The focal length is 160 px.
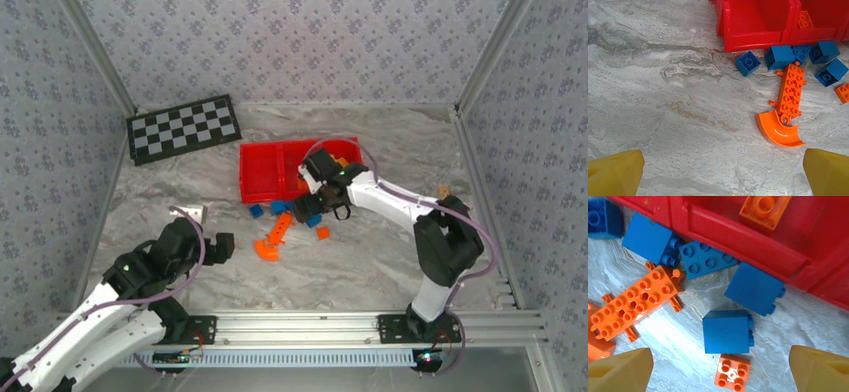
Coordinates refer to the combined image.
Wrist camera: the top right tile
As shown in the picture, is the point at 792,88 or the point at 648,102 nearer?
the point at 648,102

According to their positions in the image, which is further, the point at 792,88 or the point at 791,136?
the point at 792,88

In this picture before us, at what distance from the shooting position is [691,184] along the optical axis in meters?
0.225

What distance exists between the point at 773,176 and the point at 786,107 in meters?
0.112

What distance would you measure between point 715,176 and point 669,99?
138 mm

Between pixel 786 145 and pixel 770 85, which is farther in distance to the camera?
pixel 770 85

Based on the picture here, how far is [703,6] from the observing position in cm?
33.1

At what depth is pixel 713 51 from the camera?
30.0 centimetres

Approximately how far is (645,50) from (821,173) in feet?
0.980

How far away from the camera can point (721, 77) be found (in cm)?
28.5

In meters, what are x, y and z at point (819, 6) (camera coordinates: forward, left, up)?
(0.341, -0.214, 0.197)

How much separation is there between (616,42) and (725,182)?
29.5cm

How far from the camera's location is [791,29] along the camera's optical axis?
0.277 metres

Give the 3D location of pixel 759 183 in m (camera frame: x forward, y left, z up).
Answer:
(0.238, -0.058, -0.129)

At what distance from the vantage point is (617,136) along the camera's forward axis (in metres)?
0.231

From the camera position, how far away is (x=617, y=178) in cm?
7.3

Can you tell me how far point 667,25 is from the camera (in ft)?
0.997

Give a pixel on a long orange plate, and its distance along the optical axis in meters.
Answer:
[792, 92], 0.277 meters
